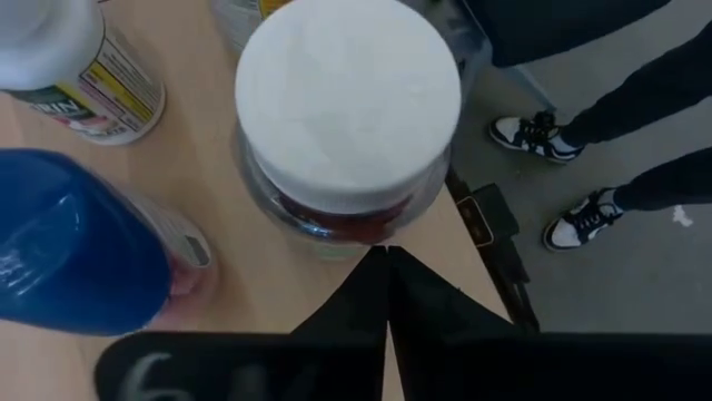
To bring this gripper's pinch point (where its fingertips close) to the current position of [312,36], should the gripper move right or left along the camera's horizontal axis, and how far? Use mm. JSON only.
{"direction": "left", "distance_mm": 20}

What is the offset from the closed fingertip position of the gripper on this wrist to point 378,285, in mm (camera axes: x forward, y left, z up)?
(-31, 6, 1)

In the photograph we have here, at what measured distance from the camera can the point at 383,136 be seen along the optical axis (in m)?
0.07

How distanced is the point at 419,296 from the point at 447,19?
104.1 cm

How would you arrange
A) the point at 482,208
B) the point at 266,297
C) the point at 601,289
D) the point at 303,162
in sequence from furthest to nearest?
the point at 601,289 → the point at 482,208 → the point at 266,297 → the point at 303,162

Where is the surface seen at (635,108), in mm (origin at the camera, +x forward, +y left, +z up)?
(780, -607, 208)

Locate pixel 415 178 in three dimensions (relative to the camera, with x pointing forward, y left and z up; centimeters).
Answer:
(7.5, -1.2, 0.5)

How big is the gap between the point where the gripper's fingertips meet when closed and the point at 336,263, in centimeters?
7.8

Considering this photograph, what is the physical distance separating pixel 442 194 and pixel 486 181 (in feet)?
3.47

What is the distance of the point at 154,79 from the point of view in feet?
0.61

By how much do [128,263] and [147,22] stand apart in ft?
0.56

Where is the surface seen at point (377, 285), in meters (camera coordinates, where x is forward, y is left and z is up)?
(0.078, -0.004, -0.018)

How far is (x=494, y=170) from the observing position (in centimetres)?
118.9

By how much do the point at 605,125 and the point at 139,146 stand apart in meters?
1.03

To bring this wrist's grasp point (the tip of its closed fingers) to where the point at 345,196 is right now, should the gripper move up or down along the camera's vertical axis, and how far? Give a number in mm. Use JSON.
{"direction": "up", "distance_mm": 21}

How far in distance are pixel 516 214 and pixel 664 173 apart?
400mm

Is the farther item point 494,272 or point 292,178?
point 494,272

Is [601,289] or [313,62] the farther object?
[601,289]

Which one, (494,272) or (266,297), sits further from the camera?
(494,272)

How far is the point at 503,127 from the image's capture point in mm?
1159

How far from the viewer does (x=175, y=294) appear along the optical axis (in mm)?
128

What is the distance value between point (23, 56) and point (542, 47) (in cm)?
87.4

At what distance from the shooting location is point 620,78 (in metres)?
1.28

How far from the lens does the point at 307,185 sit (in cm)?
7.3

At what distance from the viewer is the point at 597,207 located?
42.79 inches

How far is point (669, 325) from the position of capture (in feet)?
3.65

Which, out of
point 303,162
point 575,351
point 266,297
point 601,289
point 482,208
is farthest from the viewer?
point 601,289
